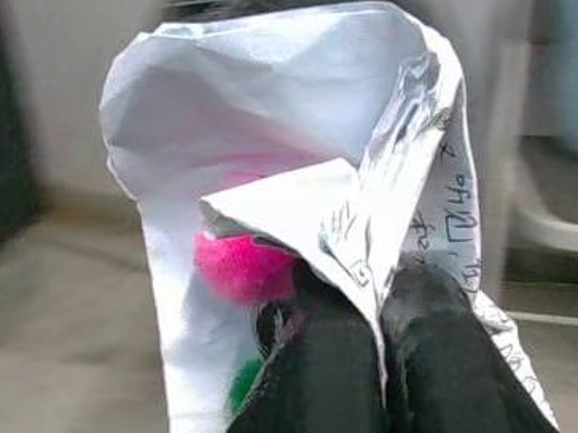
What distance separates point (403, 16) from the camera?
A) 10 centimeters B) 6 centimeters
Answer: A
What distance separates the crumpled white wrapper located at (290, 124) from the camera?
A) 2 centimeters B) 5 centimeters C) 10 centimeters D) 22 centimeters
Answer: C
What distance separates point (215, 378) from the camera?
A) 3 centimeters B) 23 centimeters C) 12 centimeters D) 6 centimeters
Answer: C
